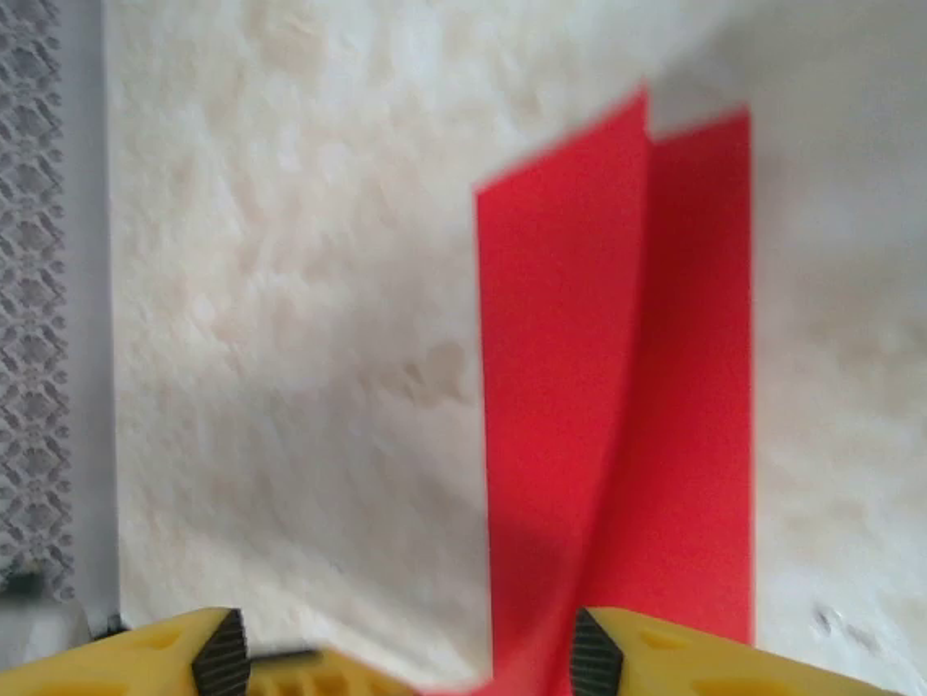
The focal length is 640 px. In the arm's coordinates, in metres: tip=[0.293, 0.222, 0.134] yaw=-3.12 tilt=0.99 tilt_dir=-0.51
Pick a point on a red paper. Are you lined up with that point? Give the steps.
Red paper: at (613, 243)
Where the gripper would land, going straight down: (776, 524)
Offset right in the picture ≈ -0.049 m
Offset up in the picture ≈ 0.083 m
Picture right, in the arm's axes = (cos(yaw), sin(yaw)) = (cos(-3.12), sin(-3.12)) = (-1.000, -0.022)
Picture up, in the arm's axes = (-sin(yaw), cos(yaw)) = (0.022, -1.000)
Move = offset right × picture right + offset up × picture up = -0.049 × (-1.000, -0.022) + 0.083 × (0.022, -1.000) = (0.051, -0.082) m
Target = tip + move = (0.293, 0.222) + (0.051, -0.082) = (0.344, 0.140) m
Length of the move = √(0.051² + (-0.082)²) = 0.097 m
Lined up (within 0.02 m)? 0.097 ≥ 0.02, so no
